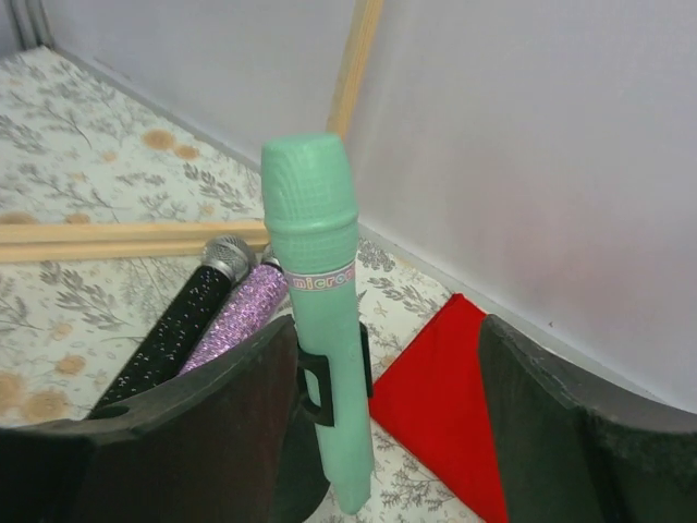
the surface at <342, 247> distance from lens (millimeters) = 222
the surface at <273, 193> distance from lens (millimeters) = 213
the surface at <345, 102> distance from lens (millimeters) = 409
the surface at <284, 173> distance from lens (millimeters) = 207
the surface at <211, 113> distance from lens (millimeters) = 651
the surface at <261, 439> distance from lens (millimeters) = 111
the surface at <342, 247> to the surface at <261, 439> straight line (millimeters) = 122
camera depth of the surface at <425, 501> (millimeters) = 417
